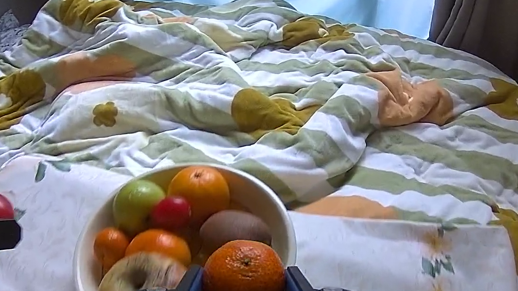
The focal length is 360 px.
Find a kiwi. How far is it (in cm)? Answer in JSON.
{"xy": [224, 226], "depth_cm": 29.3}
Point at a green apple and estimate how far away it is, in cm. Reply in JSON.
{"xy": [136, 199], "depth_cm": 30.9}
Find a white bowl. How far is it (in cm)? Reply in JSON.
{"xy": [251, 192], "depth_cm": 33.7}
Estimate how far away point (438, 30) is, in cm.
106.8
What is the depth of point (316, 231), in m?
0.346
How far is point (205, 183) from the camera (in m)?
0.318
